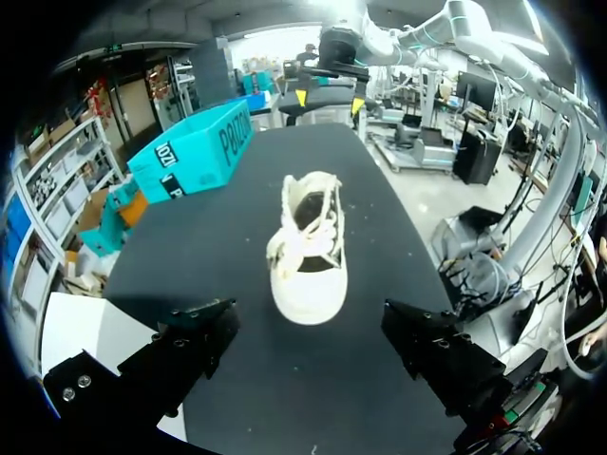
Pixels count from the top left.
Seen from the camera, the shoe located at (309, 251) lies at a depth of 224 mm.
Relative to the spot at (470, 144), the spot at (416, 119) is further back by 487 mm.
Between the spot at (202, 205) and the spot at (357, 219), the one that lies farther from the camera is the spot at (202, 205).
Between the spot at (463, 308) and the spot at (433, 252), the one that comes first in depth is the spot at (463, 308).
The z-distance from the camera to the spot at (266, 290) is 265 mm.
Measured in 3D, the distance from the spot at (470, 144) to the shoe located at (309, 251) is 2249 mm.
